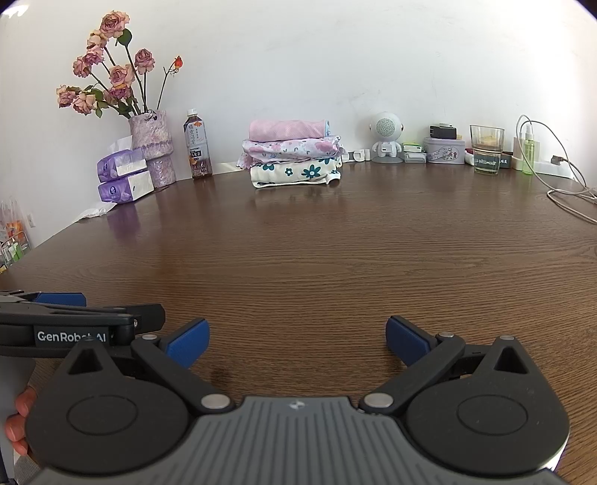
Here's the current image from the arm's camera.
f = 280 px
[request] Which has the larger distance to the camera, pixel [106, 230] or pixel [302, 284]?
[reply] Comparing pixel [302, 284] and pixel [106, 230], the more distant object is pixel [106, 230].
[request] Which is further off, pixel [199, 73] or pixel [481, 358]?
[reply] Of pixel [199, 73] and pixel [481, 358], the more distant from the viewpoint is pixel [199, 73].
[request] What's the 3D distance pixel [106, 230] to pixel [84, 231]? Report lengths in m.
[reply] The Euclidean distance from pixel [106, 230] to pixel [84, 231] measures 0.110 m.
